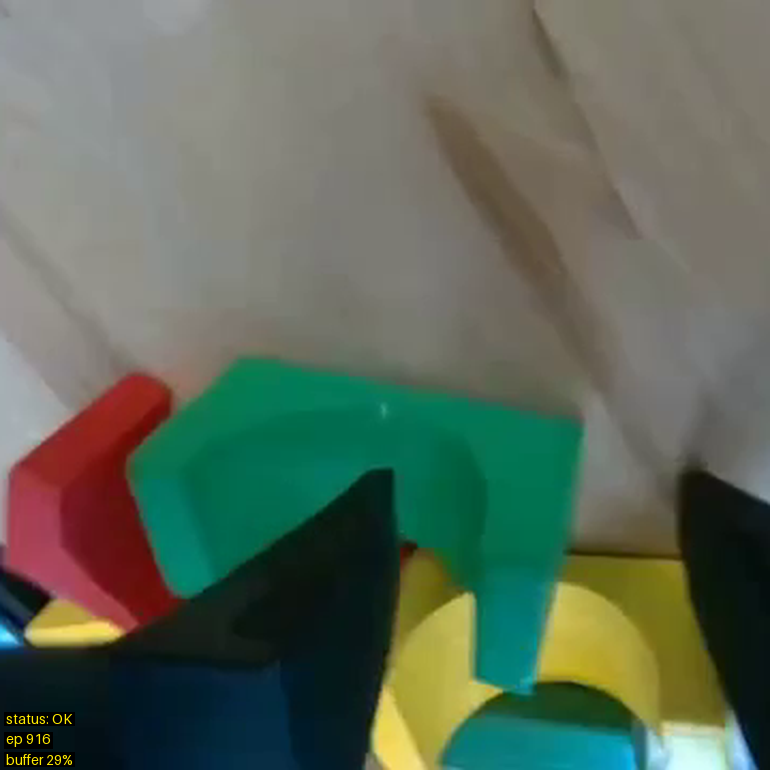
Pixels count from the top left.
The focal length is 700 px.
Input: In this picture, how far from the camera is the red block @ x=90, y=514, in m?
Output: Around 0.114m.
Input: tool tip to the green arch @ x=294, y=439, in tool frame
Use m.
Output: I'd say 0.041m to the left, 0.009m up and 0.004m forward.
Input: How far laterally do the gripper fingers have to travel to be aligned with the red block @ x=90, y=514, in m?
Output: Maybe 0.076m to the left.
